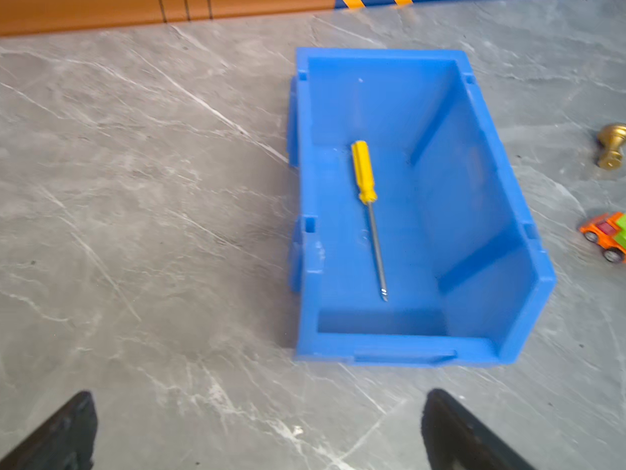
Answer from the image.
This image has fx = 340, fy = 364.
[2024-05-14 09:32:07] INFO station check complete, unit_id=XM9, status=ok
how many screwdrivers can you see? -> there's just one screwdriver.
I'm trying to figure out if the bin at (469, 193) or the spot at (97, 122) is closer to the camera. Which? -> the bin at (469, 193)
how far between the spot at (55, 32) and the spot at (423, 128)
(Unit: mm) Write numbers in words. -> five hundred fifty-four millimetres
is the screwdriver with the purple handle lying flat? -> the screwdriver's handle is actually yellow, and yes, it's lying flat.
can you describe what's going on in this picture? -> an open plastic container sits on a grey marbled surface with a tool lying inside it. off to the right there's a small toy vehicle and a shiny gold-coloured object, both partly cut off by the edge. two dark gripper tips show at the bottom.
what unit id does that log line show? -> the unit id in the log line is XM9.
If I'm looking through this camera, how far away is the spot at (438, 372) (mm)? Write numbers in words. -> three hundred ten millimetres
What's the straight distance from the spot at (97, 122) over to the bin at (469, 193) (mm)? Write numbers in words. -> four hundred ten millimetres
